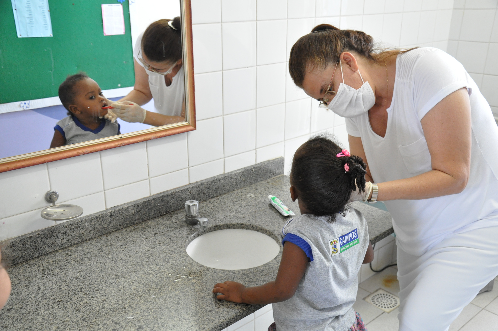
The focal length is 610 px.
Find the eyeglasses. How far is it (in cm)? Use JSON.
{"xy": [328, 92], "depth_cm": 166.9}
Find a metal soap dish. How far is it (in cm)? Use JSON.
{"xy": [60, 209], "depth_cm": 169.6}
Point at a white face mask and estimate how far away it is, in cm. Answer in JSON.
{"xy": [352, 99], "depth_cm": 166.7}
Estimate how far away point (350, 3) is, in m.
2.321
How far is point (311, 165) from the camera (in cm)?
146.5
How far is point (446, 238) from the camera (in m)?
1.703
